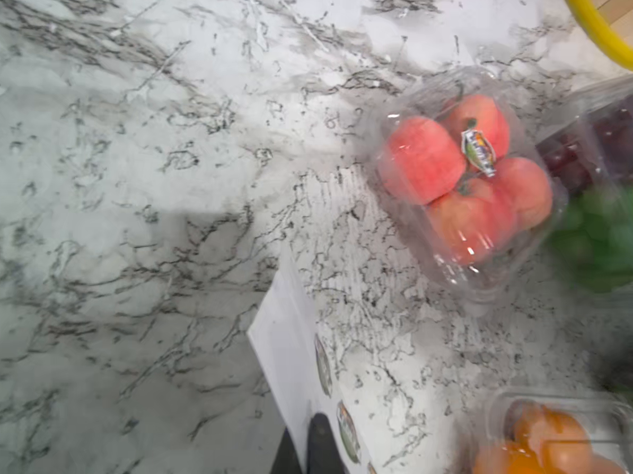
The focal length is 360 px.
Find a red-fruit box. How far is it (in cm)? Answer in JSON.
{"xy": [471, 195], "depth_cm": 16.5}
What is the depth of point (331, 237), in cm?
17.6
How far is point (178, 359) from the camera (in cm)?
13.7
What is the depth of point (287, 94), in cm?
18.8
